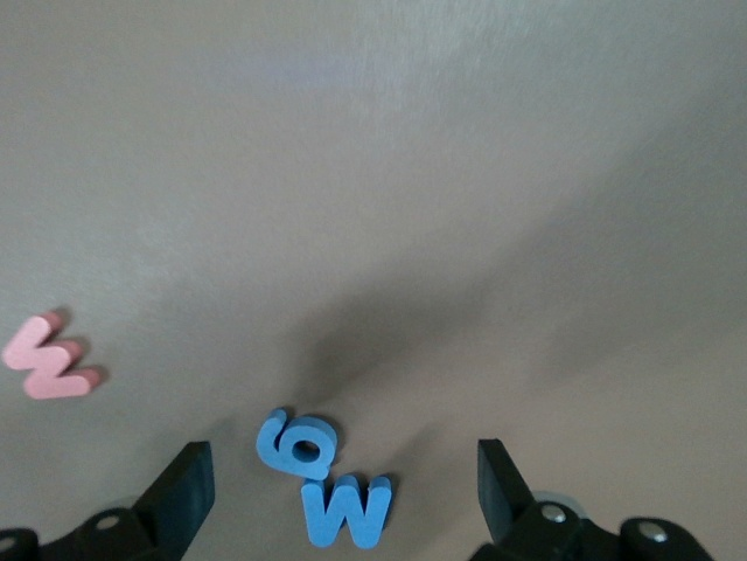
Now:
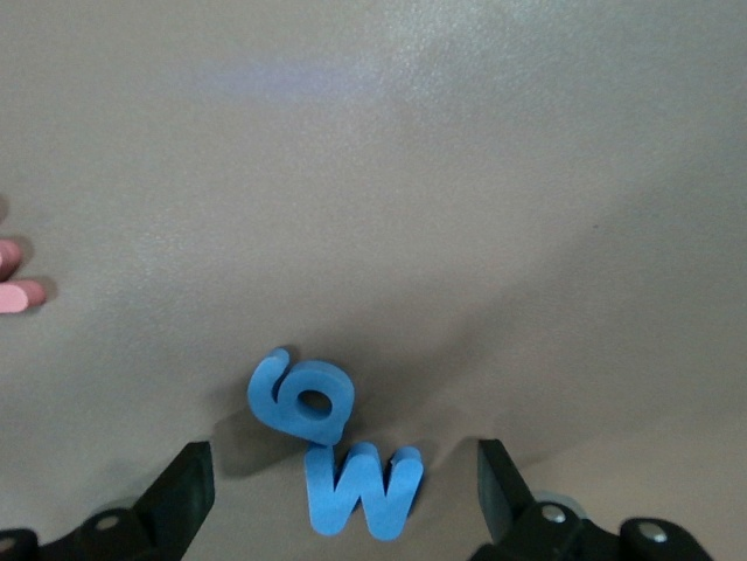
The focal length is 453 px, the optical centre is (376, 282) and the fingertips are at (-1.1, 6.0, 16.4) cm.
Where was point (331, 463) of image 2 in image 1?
[321, 493]
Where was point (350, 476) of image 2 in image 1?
[336, 502]
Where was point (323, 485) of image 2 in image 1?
[317, 510]
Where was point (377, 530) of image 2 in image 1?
[360, 541]
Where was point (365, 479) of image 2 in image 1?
[348, 504]
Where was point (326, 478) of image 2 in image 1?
[318, 504]
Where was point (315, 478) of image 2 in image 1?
[310, 504]
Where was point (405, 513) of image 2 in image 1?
[380, 528]
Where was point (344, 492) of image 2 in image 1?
[333, 514]
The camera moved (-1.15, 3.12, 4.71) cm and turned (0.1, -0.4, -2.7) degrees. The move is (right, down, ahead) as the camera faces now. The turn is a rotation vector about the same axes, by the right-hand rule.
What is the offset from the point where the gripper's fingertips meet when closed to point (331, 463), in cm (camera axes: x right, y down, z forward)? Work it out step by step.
In image 1: (321, 493)
Lens distortion: small
Without the rotation = (321, 493) rotated by (-0.1, 0.4, 2.7) degrees = (314, 491)
Disparity in y = 491 - 463 = 28 px
Pixels from centre = 491 - 282 = 209 px
Depth = (focal length * move down - pixels from centre * move ahead) / disparity = (453 * 3.12 - 209 * 4.71) / 28 = (1413.36 - 984.39) / 28 = 428.97 / 28 = 15.3 cm
Right of the camera = (x - centre x) * depth / focal length = (331 - 376) * 15.3 / 453 = -1.5 cm
Down from the camera = (y - centre y) * depth / focal length = (463 - 282) * 15.3 / 453 = 6.1 cm
From the fingertips = (right, down, depth) - fingertips = (-1.5, 6.1, 15.3) - (-1.1, 6.0, 16.4) = (-0.4, 0.1, -1.1) cm
Between the fingers? yes
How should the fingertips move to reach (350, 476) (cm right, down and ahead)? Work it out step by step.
In image 1: (336, 502)
Lens distortion: small
Without the rotation = (336, 502) rotated by (-0.1, 0.4, 2.7) degrees = (329, 501)
Disparity in y = 501 - 476 = 25 px
Pixels from centre = 501 - 282 = 219 px
Depth = (focal length * move down - pixels from centre * move ahead) / disparity = (453 * 3.12 - 219 * 4.71) / 25 = (1413.36 - 1031.49) / 25 = 381.87 / 25 = 15.3 cm
Right of the camera = (x - centre x) * depth / focal length = (350 - 376) * 15.3 / 453 = -0.9 cm
Down from the camera = (y - centre y) * depth / focal length = (476 - 282) * 15.3 / 453 = 6.6 cm
From the fingertips = (right, down, depth) - fingertips = (-0.9, 6.6, 15.3) - (-1.1, 6.0, 16.4) = (0.2, 0.6, -1.1) cm
Between the fingers? yes
